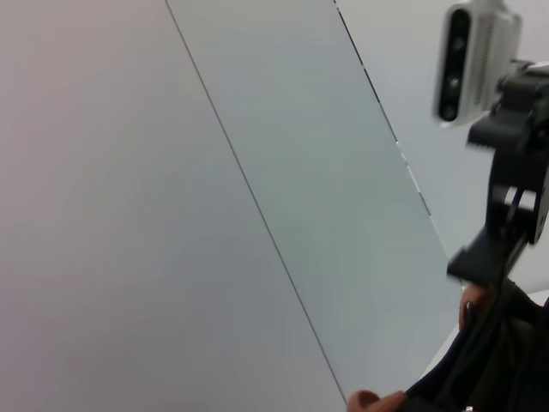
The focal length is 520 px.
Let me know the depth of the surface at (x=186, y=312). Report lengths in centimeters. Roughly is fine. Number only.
46
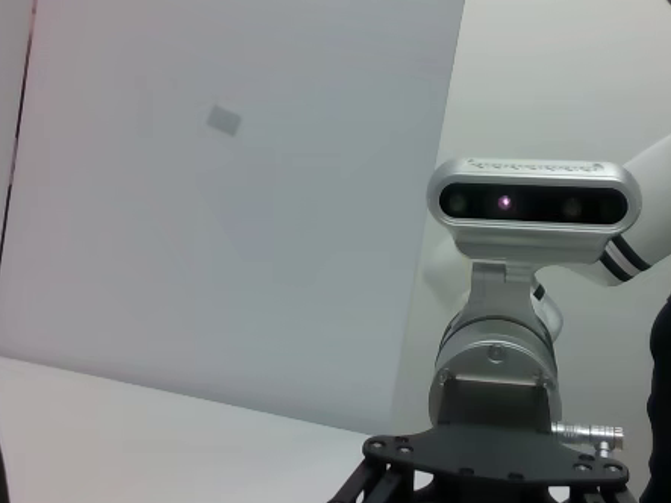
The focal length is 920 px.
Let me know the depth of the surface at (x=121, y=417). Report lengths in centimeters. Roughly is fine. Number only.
77
